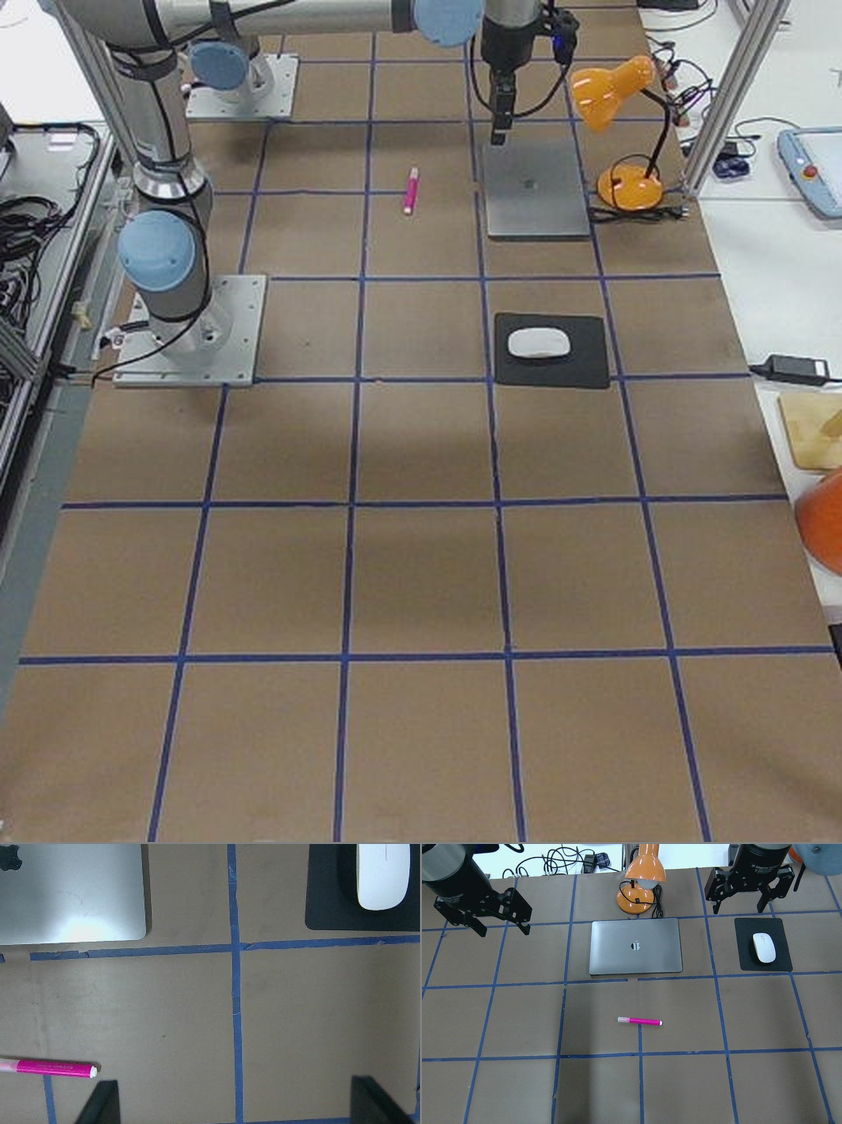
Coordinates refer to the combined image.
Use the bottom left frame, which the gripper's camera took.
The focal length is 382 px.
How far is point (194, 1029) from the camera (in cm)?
48.4
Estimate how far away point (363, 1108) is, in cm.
13.3
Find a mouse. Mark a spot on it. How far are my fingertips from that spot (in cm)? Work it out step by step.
Where the fingertips would meet: pixel (232, 1086), depth: about 16.0 cm
Mouse: pixel (383, 860), depth: about 42.3 cm
Ahead = object depth - fingertip depth = 42.3 - 16.0 = 26.3 cm
Right of the fingertips: about 18.7 cm
Down from the fingertips: about -15.6 cm
Total distance = sqrt(ahead^2 + right^2 + down^2) = sqrt(26.3^2 + 18.7^2 + (-15.6)^2) = 35.8 cm
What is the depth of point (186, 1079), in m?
0.495
